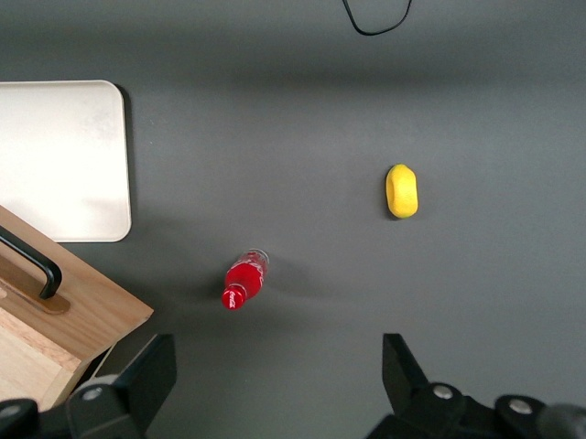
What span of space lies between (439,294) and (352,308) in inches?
6.02

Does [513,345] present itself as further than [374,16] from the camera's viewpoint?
Yes

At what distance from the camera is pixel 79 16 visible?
0.572 metres

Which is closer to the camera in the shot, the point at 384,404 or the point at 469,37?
the point at 469,37

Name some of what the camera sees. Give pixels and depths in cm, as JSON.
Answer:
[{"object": "lemon", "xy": [402, 190], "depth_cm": 54.1}, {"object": "red bottle", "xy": [244, 279], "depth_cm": 46.7}, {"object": "handle", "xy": [51, 272], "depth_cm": 34.4}]

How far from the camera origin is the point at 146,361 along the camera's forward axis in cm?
11.7

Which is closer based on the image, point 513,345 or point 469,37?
point 469,37

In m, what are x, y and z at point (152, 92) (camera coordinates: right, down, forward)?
(-0.241, -0.212, 0.585)

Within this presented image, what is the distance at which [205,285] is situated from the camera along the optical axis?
0.620 meters

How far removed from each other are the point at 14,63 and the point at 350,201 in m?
0.606

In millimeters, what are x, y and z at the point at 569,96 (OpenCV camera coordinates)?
(445, -203, 572)

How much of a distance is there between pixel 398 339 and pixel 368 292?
50.1 centimetres

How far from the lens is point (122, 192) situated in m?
0.605

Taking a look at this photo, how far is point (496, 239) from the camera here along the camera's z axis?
0.599m

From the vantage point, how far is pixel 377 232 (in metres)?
0.602

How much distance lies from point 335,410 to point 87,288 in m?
0.475

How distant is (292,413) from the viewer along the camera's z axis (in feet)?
2.111

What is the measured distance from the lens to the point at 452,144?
58.4 cm
